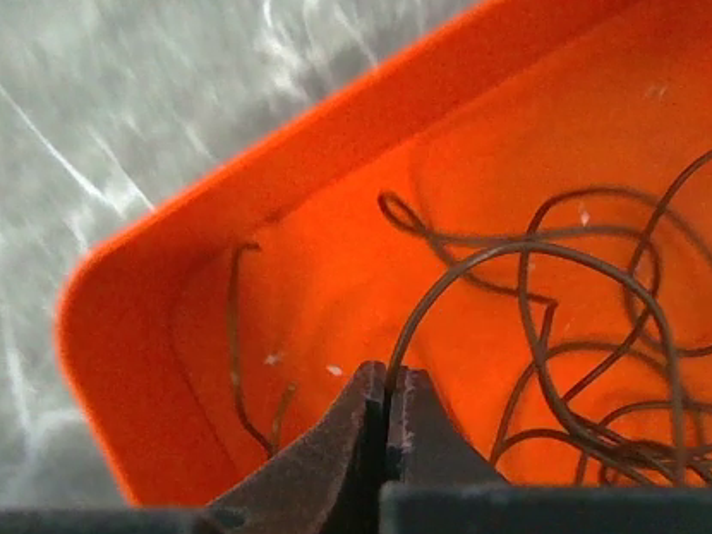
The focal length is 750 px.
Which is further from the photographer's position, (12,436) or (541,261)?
(12,436)

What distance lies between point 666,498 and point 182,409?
7.00 inches

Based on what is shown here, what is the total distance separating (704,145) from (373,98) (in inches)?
3.62

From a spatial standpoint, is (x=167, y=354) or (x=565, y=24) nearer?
(x=565, y=24)

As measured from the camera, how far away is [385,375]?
0.441 feet

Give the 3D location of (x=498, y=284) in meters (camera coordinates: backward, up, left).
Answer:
(-0.196, -0.005, -0.038)

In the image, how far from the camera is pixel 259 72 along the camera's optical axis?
217 millimetres

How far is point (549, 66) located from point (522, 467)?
10.7cm

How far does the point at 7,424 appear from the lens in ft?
0.738

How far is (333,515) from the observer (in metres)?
0.075

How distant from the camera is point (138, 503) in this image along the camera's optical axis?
0.154 meters

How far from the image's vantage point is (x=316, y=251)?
20.7 centimetres

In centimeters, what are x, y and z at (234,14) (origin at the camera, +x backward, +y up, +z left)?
(-22.0, 7.2, 3.4)

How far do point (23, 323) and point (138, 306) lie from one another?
57mm

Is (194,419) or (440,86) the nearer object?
(440,86)

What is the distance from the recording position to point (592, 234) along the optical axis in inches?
7.55

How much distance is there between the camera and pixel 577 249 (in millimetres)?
191

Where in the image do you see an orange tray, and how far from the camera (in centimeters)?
(199, 227), 17.7 centimeters
